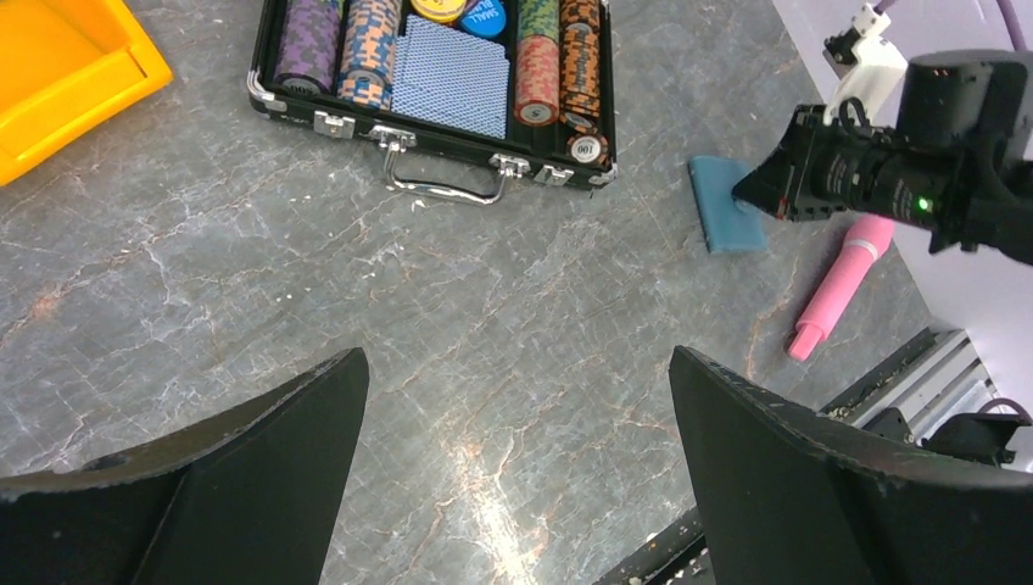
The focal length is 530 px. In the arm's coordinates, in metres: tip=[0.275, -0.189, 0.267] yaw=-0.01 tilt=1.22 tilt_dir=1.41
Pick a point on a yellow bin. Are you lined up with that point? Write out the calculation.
Yellow bin: pixel (62, 61)
Going straight down, the gripper lands at: (385, 424)
Offset right in the image: about -0.225 m
Offset up in the image: about 0.222 m
Image right, in the arm's axes = (cos(yaw), sin(yaw)) = (cos(-0.01), sin(-0.01)) = (1.000, -0.010)
Image up, in the arm's axes = (-sin(yaw), cos(yaw)) = (0.010, 1.000)
Move = offset right * image right + offset up * image up = -0.225 * (1.000, -0.010) + 0.222 * (0.010, 1.000) = (-0.223, 0.224) m
Goal = tip + move = (0.275, -0.189) + (-0.223, 0.224) = (0.052, 0.035) m
Length of the move = sqrt((-0.223)^2 + 0.224^2) = 0.316 m
Lined up (within 0.02 m)? 0.316 >= 0.02, so no
